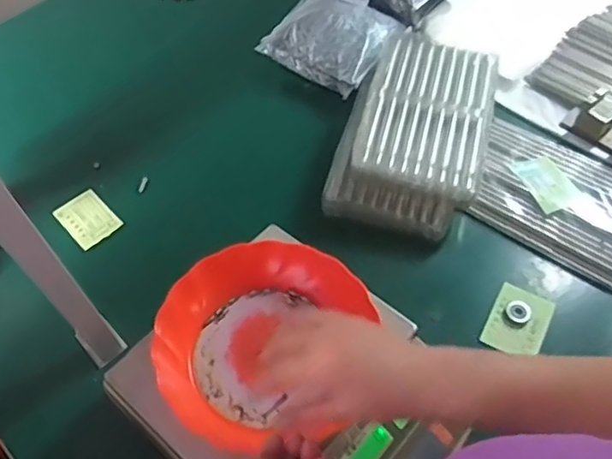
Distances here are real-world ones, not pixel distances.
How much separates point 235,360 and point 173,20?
0.758m

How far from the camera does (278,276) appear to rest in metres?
0.588

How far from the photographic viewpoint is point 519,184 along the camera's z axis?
2.689 ft

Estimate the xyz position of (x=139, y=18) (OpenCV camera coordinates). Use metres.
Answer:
(-0.315, -0.401, 1.104)

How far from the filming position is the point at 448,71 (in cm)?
86.7

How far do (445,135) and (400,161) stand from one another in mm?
79

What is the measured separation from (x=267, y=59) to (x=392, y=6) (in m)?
0.231

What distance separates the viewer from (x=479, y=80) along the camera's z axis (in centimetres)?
83.8

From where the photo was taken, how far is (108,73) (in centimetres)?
103.3

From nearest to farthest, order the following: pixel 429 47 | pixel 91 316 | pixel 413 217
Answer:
pixel 91 316
pixel 413 217
pixel 429 47

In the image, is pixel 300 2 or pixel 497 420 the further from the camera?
pixel 300 2

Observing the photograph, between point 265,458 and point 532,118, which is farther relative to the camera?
point 532,118

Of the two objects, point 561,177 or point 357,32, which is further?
point 357,32

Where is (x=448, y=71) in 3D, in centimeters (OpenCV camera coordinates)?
(20.6, -22.8, 86.7)

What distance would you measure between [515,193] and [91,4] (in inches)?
33.10

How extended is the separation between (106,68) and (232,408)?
73.4 centimetres

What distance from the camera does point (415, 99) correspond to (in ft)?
2.705

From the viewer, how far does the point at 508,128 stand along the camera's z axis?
2.943ft

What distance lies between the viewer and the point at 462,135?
2.645 feet

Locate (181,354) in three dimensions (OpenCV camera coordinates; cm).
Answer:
(-12.1, 12.2, 56.6)

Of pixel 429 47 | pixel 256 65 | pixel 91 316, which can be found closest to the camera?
pixel 91 316

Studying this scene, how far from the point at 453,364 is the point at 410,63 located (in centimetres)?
55.5

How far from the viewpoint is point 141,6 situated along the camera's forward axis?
3.669ft
